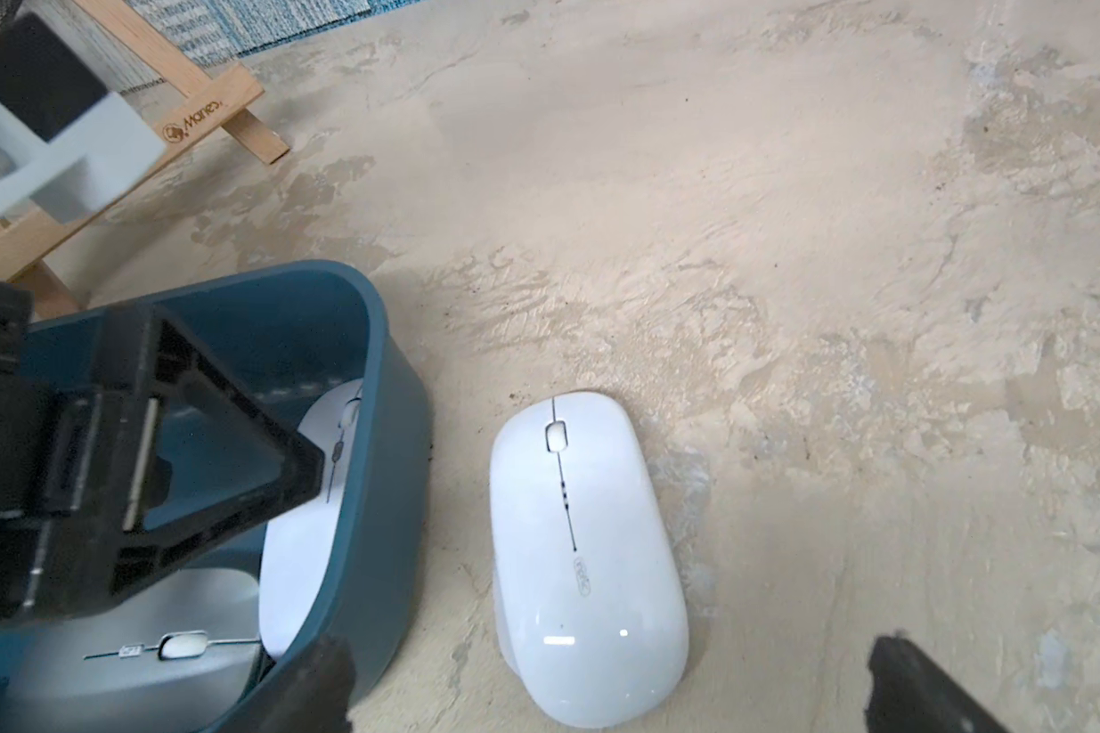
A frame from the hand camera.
Query: Tell me the width of the glossy white oval mouse at (584, 555) in the real world. Give it in meters. Answer in a sentence.
Result: It's about 0.060 meters across.
Query: distance camera the glossy white oval mouse at (584, 555)
Give it in meters. Tell me briefly.
Result: Roughly 0.193 meters.
